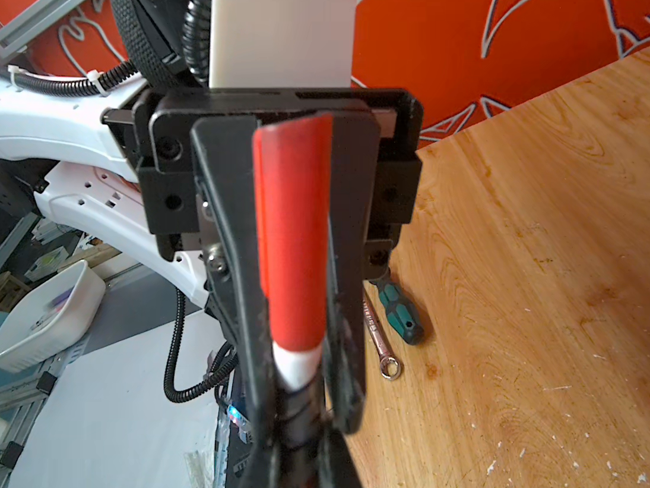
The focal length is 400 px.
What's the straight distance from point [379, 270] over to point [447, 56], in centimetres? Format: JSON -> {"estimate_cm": 54.8}
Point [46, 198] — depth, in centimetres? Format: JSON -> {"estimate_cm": 35.5}
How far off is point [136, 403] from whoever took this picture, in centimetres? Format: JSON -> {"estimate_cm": 56.3}
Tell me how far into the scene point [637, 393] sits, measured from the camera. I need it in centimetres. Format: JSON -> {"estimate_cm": 33.6}
